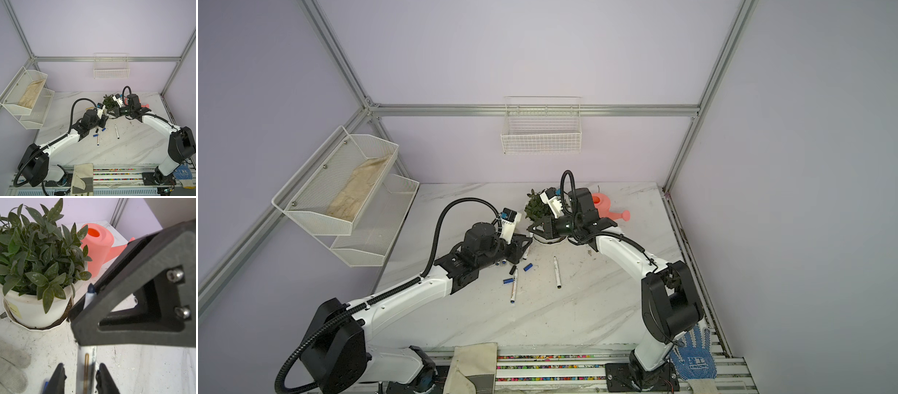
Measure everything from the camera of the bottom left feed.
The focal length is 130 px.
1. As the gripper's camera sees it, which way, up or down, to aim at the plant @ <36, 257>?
Up.
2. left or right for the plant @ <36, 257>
Left.
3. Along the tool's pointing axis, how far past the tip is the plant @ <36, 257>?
11.5 cm.
